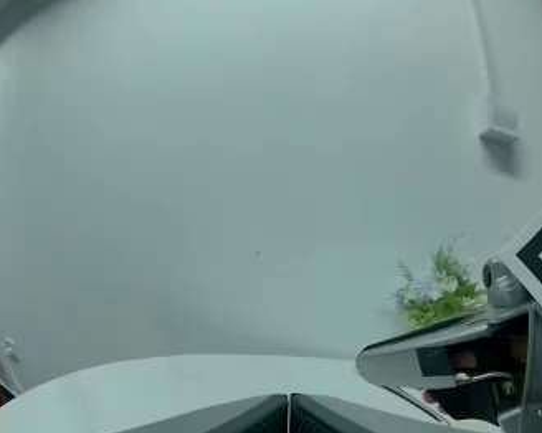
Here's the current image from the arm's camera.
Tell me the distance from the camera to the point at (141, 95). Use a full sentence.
Relative to the camera, the point at (141, 95) sits at a depth of 69.3 cm.

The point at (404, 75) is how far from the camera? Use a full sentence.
The estimated depth of the point at (404, 75) from the camera is 53.7 cm.

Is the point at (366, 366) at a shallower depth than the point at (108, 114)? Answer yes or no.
yes

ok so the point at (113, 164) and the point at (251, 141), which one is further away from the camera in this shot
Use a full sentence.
Between the point at (113, 164) and the point at (251, 141), the one lying at greater depth is the point at (113, 164).

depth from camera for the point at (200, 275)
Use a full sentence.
The point at (200, 275) appears at a camera distance of 59.5 cm.

